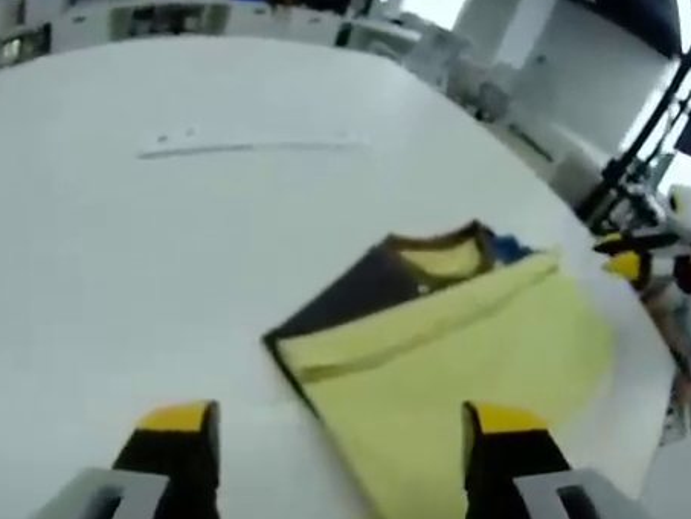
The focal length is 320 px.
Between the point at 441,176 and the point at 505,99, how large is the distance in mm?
3237

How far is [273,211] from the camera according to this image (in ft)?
0.906

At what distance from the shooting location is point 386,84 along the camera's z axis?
0.690m

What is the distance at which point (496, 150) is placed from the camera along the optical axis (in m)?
0.628

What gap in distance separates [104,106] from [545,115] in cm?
493.4

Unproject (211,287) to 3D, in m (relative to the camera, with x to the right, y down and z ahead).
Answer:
(-0.091, 0.019, 0.207)

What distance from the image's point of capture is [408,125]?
0.526m

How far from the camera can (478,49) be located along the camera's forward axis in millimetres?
3317

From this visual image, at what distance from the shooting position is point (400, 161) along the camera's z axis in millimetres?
417

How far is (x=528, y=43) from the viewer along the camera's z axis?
305.3cm

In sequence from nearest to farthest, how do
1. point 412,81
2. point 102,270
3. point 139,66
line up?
point 102,270 < point 139,66 < point 412,81

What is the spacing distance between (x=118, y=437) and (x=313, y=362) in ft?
0.404

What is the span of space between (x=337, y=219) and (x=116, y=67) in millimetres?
542

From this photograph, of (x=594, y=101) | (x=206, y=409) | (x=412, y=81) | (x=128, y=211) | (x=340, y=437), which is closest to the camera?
(x=206, y=409)

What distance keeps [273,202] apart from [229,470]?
0.220m

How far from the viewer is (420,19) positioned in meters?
3.138

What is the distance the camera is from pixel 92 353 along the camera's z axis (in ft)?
0.478

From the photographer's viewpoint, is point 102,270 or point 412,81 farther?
point 412,81

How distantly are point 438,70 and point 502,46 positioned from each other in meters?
2.101

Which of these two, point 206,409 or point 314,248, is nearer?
point 206,409

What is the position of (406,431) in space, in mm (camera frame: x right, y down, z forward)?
(38, 104, 176)

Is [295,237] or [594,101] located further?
[594,101]

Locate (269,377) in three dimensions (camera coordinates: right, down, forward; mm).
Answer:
(-45, 70, 179)
